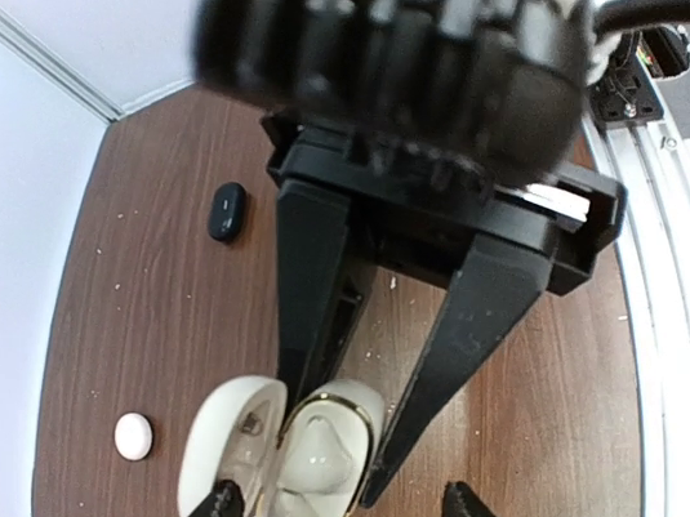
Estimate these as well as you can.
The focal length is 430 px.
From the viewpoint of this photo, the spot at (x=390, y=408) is 31cm away.
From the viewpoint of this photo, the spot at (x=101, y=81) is 66cm away.
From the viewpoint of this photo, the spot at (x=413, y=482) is 29cm away.
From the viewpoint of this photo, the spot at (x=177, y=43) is 60cm away.
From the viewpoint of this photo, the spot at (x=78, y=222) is 60cm away.
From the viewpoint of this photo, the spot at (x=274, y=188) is 45cm away.
